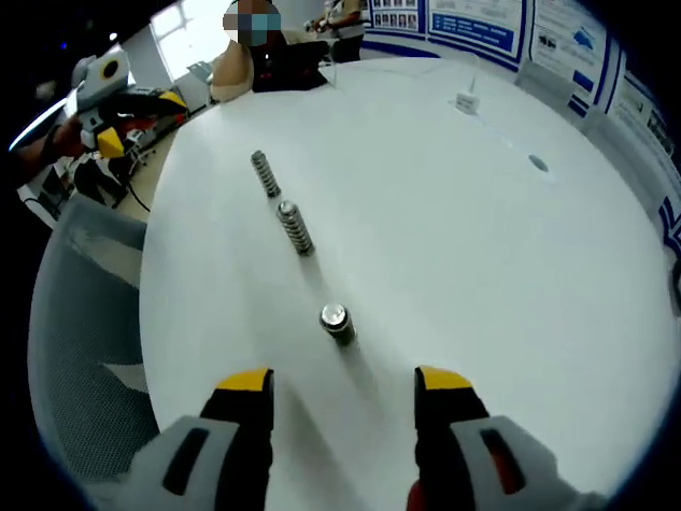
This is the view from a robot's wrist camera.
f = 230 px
the surface at x=245, y=324 or the surface at x=354, y=426 farther away:
surface at x=245, y=324
distance between the surface at x=158, y=252 and the surface at x=245, y=324 (centimetres):
18.3
estimated depth of the surface at x=429, y=115 (centimetres):
30.4
more distant: the surface at x=514, y=407 or the surface at x=365, y=179:
surface at x=365, y=179
